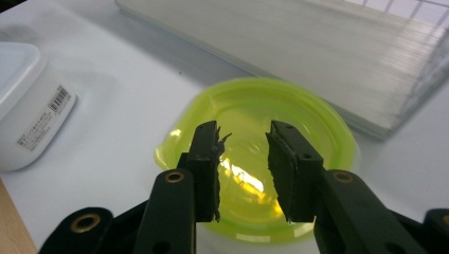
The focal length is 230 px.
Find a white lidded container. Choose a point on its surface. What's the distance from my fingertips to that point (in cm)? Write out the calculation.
Where the fingertips would meet: at (242, 140), depth ≈ 11.2 cm
White lidded container: at (25, 100), depth ≈ 19.5 cm
Ahead = object depth − fingertip depth = 19.5 − 11.2 = 8.3 cm
Right of the fingertips ≈ -17.8 cm
Down from the fingertips ≈ -2.9 cm
Total distance = √(ahead² + right² + down²) = √(8.3² + (-17.8)² + (-2.9)²) = 19.9 cm
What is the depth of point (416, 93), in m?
0.21
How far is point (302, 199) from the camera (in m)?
0.08
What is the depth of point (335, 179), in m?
0.07
